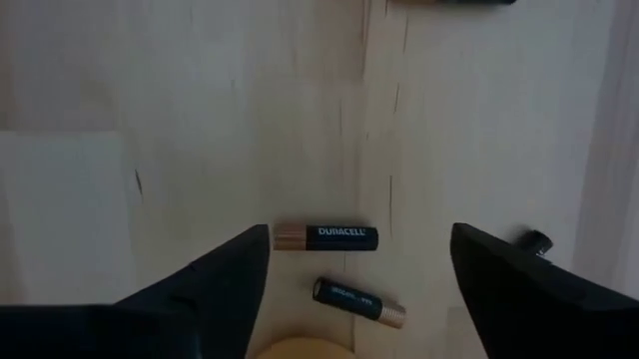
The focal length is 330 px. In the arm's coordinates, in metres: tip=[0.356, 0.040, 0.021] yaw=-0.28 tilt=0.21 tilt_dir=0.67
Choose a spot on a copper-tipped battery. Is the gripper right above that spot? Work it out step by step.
Copper-tipped battery: pixel (298, 237)
Spot straight below the gripper: (338, 212)
Error right in the image ≈ -0.017 m
Error up in the image ≈ -0.009 m
Image right, in the arm's axes = (cos(yaw), sin(yaw)) = (cos(-0.28), sin(-0.28)) = (0.961, -0.276)
Image up, in the arm's axes = (-sin(yaw), cos(yaw)) = (0.276, 0.961)
Move = error right × image right + error up × image up = -0.017 × (0.961, -0.276) + (-0.009) × (0.276, 0.961) = (-0.019, -0.004) m
New position = tip + move = (0.356, 0.040) + (-0.019, -0.004) = (0.337, 0.036) m
Length of the move = √((-0.019)² + (-0.004)²) = 0.019 m
Lined up (within 0.02 m)? 0.019 < 0.02, so yes
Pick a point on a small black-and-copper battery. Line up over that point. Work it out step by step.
Small black-and-copper battery: pixel (333, 294)
Spot straight below the gripper: (338, 212)
Error right in the image ≈ -0.002 m
Error up in the image ≈ -0.035 m
Image right, in the arm's axes = (cos(yaw), sin(yaw)) = (cos(-0.28), sin(-0.28)) = (0.961, -0.276)
Image up, in the arm's axes = (-sin(yaw), cos(yaw)) = (0.276, 0.961)
Move = error right × image right + error up × image up = -0.002 × (0.961, -0.276) + (-0.035) × (0.276, 0.961) = (-0.012, -0.033) m
New position = tip + move = (0.356, 0.040) + (-0.012, -0.033) = (0.344, 0.007) m
Length of the move = √((-0.012)² + (-0.033)²) = 0.035 m
Lined up before moving (within 0.02 m)? 0.035 ≥ 0.02, so no
